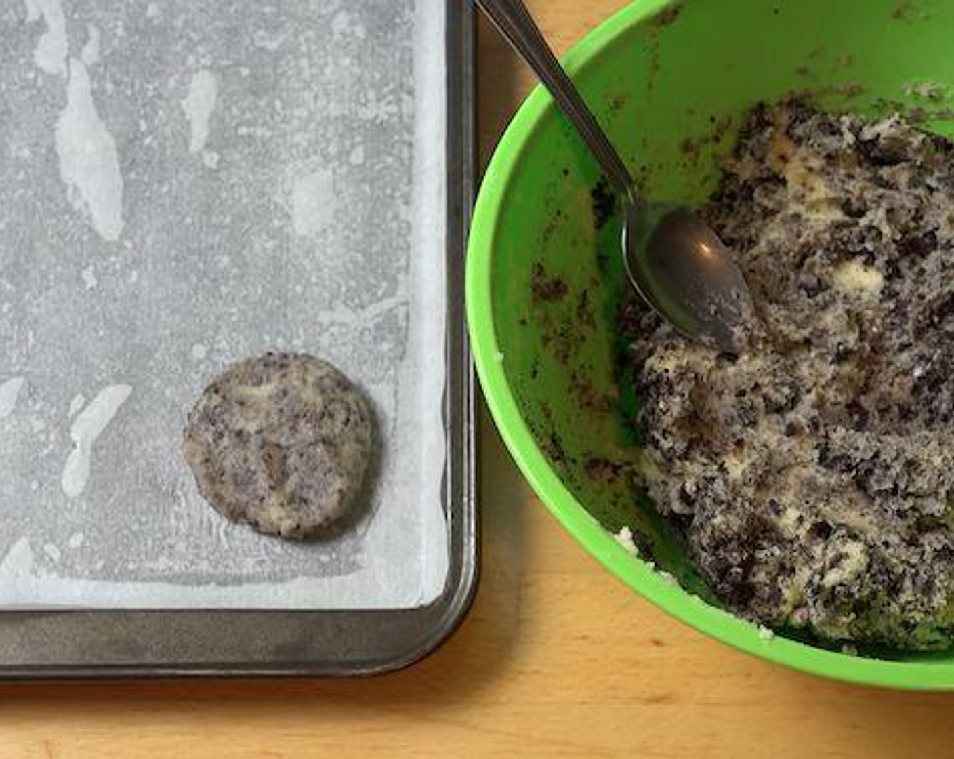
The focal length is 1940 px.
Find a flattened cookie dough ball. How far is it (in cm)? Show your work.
Pixel: (280, 445)
Edge pixels: (194, 408), (364, 478)
Size in the image = √((364 - 194)² + (478 - 408)²) = 184 px
Real size ≈ 6.3 cm
Depth = focal length · real size / size in the image = 1940 · 6.3 / 184 = 66.4 cm
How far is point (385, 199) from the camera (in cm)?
70.4
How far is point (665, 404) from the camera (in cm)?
60.6
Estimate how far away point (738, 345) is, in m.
0.609
